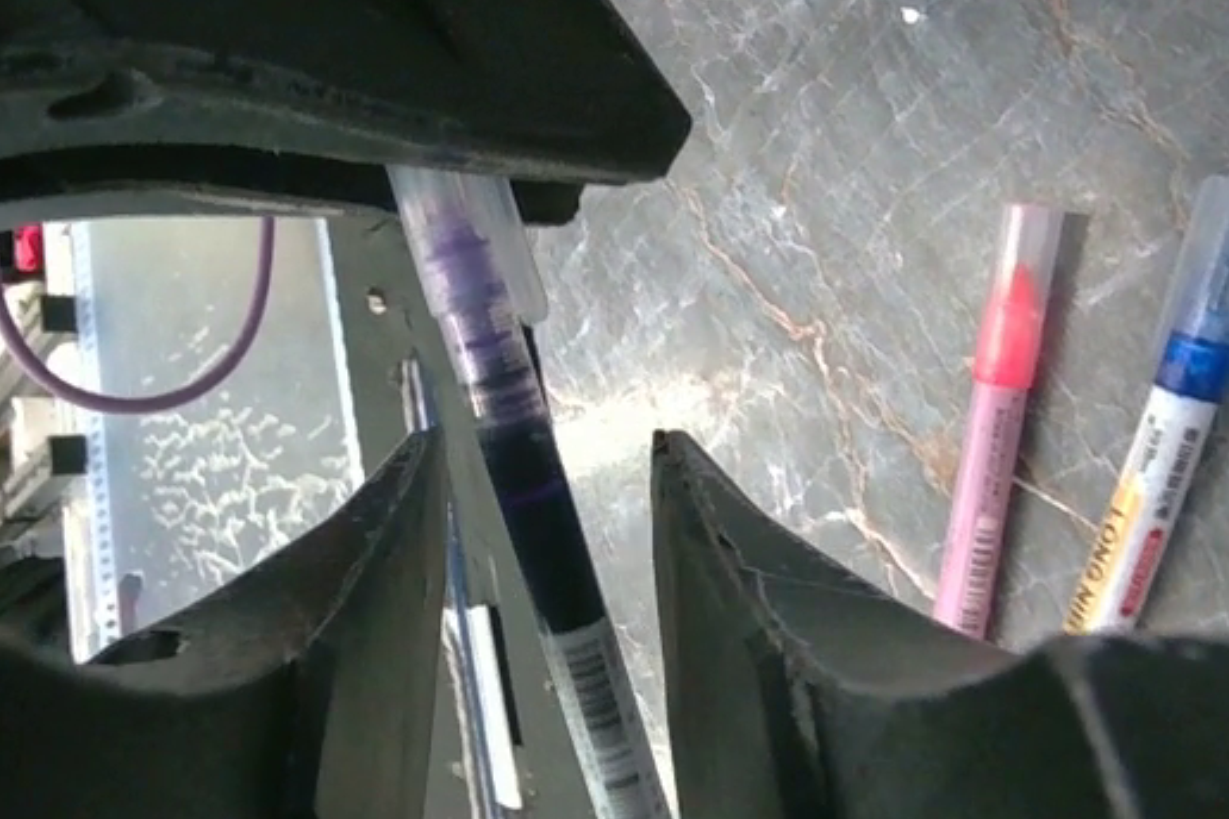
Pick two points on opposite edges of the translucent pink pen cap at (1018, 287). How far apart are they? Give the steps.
Physical span ≈ 3.8 cm
Endpoints: (1001, 386), (1033, 206)
Apparent span = sqrt((1033 - 1001)^2 + (386 - 206)^2) = 183 px
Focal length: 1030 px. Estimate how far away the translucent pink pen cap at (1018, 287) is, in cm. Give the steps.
Depth = focal length * physical span / apparent span = 1030 * 3.8 / 183 = 21.4 cm
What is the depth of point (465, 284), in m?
0.13
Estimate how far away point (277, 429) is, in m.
0.50
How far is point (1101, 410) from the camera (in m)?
0.21
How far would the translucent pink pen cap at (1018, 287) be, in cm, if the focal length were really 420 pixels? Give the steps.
Depth = focal length * physical span / apparent span = 420 * 3.8 / 183 = 8.7 cm
